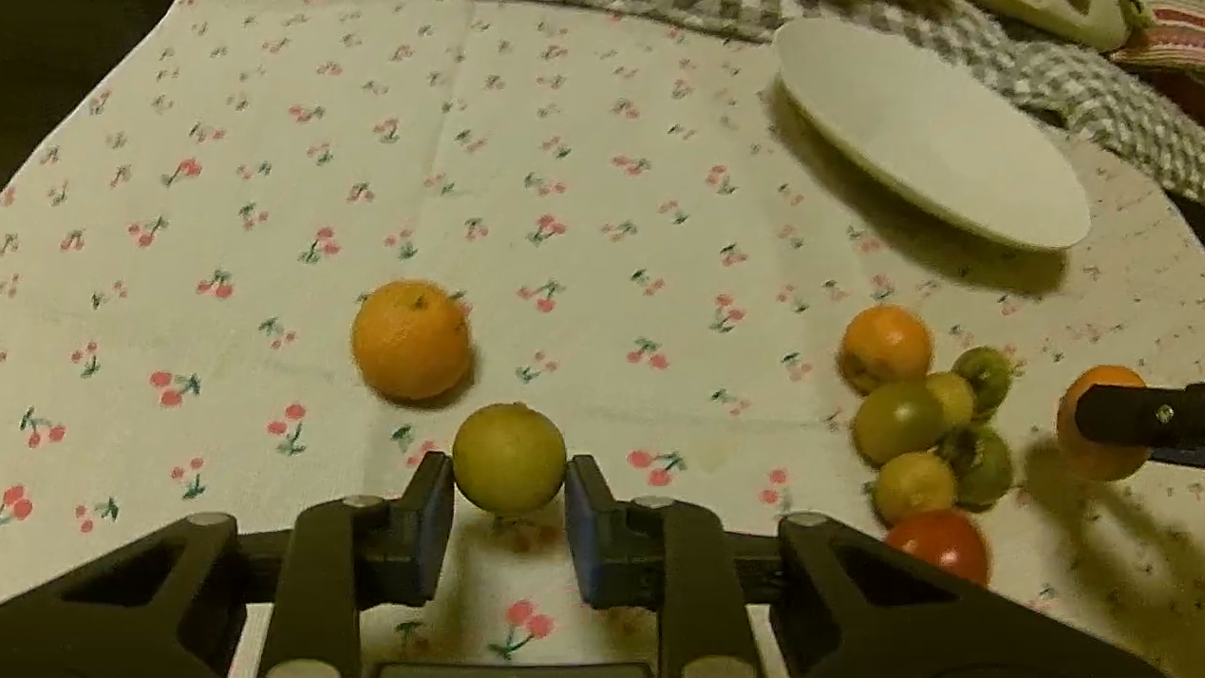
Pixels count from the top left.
Query: Please report the distance between the lens and the orange at pixel <411, 340>. [mm] Number only.
Result: 199
Query: how wide would u say the orange at pixel <411, 340> is
[mm] Number only.
Result: 35
Query: What distance separates the red tomato at pixel <944, 537> from the camera? [mm] Number only.
Result: 162
